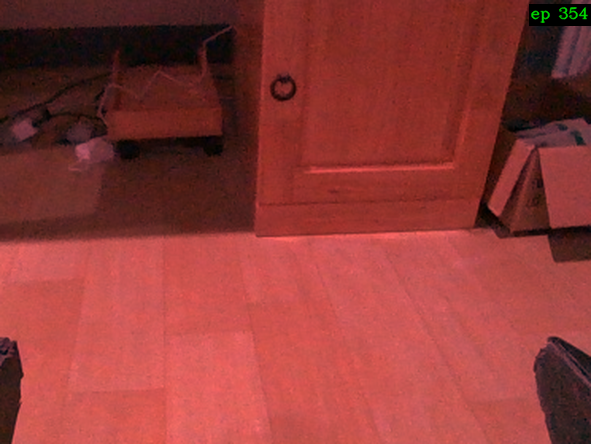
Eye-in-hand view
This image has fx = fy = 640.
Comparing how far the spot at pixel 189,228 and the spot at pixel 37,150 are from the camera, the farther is the spot at pixel 37,150.
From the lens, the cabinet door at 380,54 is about 101.7 centimetres away.
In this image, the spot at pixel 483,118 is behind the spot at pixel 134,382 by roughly 28.7 centimetres.
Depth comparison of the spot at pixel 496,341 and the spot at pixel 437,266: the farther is the spot at pixel 437,266.
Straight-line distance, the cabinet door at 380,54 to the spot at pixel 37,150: 82.4 centimetres.
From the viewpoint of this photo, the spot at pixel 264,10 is 95.2 centimetres away.
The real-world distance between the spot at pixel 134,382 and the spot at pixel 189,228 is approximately 38.1 centimetres.
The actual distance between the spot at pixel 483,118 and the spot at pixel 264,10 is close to 41.7 centimetres.
